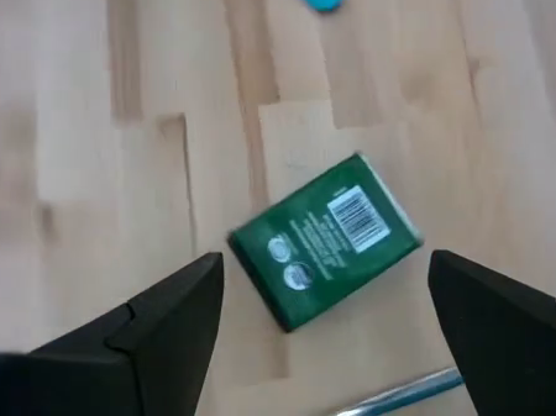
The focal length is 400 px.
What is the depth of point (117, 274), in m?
0.221
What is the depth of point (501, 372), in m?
0.076
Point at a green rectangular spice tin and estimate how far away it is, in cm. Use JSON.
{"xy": [328, 238], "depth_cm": 19.7}
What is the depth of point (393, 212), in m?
0.199
